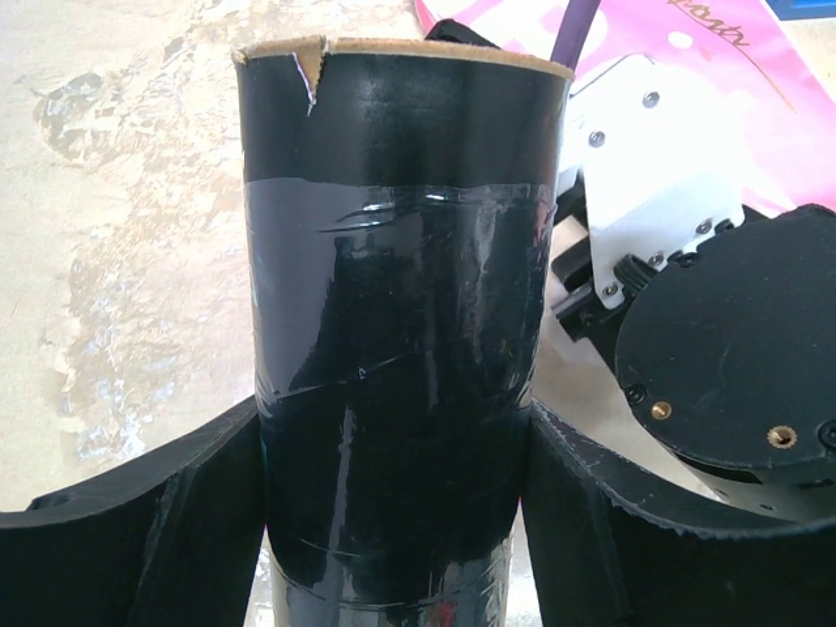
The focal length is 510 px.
Tell me the sideways offset of the pink bag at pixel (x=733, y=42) relative to the end effector.
=> 237 millimeters to the right
What is the current distance between the fingertips and the black tube at pixel (x=401, y=157)?
=> 85 millimeters
Along the tool's pointing axis, how far past the tip is the pink bag?
=> 316 millimeters
